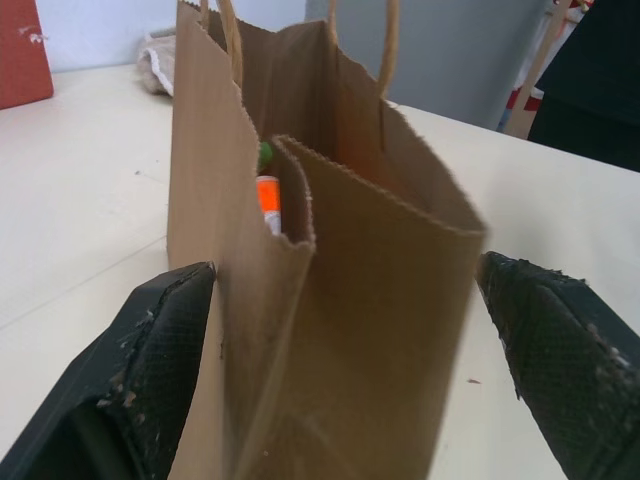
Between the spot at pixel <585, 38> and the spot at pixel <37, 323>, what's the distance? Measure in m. 1.068
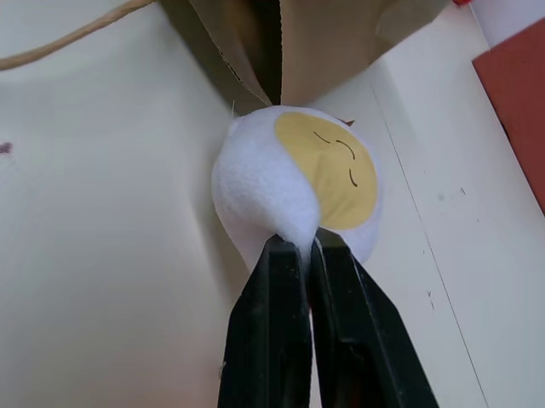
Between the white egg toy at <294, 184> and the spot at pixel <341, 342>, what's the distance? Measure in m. 0.050
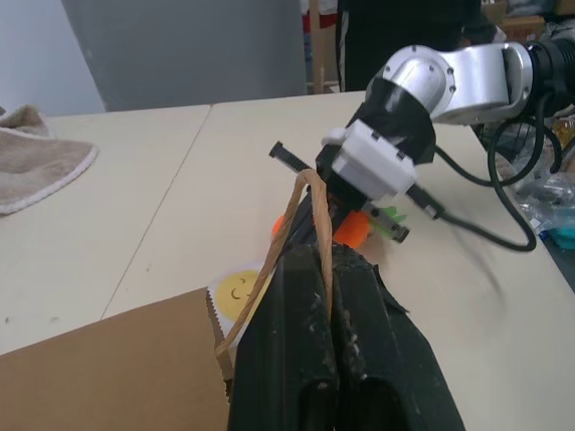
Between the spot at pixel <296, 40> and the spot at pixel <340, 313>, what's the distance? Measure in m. 1.000
